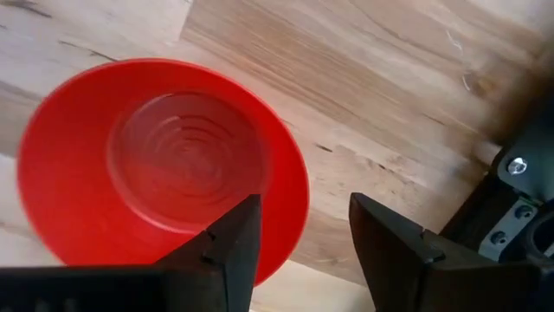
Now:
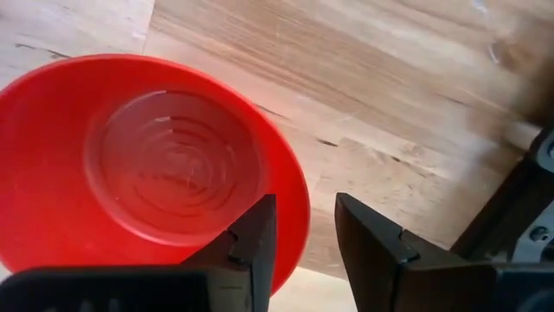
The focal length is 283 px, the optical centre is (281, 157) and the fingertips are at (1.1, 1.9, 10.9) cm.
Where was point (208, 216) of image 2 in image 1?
[212, 207]
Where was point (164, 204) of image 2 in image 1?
[174, 194]
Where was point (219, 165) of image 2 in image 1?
[227, 161]
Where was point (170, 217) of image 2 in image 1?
[179, 206]
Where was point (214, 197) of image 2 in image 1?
[219, 190]
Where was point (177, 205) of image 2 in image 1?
[184, 196]
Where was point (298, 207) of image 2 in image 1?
[298, 204]
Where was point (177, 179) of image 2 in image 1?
[188, 172]
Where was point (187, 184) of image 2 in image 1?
[196, 176]
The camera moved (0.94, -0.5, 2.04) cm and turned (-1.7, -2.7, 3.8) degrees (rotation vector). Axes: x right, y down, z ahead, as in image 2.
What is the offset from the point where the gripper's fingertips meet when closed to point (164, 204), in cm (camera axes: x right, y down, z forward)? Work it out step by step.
In image 1: (174, 194)
Lens distortion: small
With the camera's turn undone = (174, 194) rotated by (1.7, 2.7, -3.8) degrees = (192, 191)
Parallax in x = 192 - 164 = 28 px
Pixels from centre = 192 - 281 = -89 px
Depth = (focal length × move right - pixels from centre × move ahead) / parallax = (283 × 0.94 - (-89) × 2.04) / 28 = (266.02 - (-181.56)) / 28 = 447.58 / 28 = 16.0 cm
Right of the camera = (x - centre x) × depth / focal length = (164 - 281) × 16.0 / 283 = -6.6 cm
Down from the camera = (y - centre y) × depth / focal length = (204 - 157) × 16.0 / 283 = 2.7 cm
From the fingertips = (right, down, depth) - fingertips = (-6.6, 2.7, 16.0) - (1.1, 1.9, 10.9) = (-7.7, 0.8, 5.1) cm
Would the fingertips close on that exact spot? no
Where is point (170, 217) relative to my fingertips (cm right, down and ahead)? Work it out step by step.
In image 1: (179, 206)
Lens distortion: small
With the camera's turn undone = (179, 206) rotated by (1.7, 2.7, -3.8) degrees = (197, 203)
Parallax in x = 197 - 170 = 27 px
Pixels from centre = 197 - 281 = -84 px
Depth = (focal length × move right - pixels from centre × move ahead) / parallax = (283 × 0.94 - (-84) × 2.04) / 27 = (266.02 - (-171.36)) / 27 = 437.38 / 27 = 16.2 cm
Right of the camera = (x - centre x) × depth / focal length = (170 - 281) × 16.2 / 283 = -6.4 cm
Down from the camera = (y - centre y) × depth / focal length = (217 - 157) × 16.2 / 283 = 3.4 cm
From the fingertips = (right, down, depth) - fingertips = (-6.4, 3.4, 16.2) - (1.1, 1.9, 10.9) = (-7.5, 1.5, 5.3) cm
Would the fingertips close on that exact spot? no
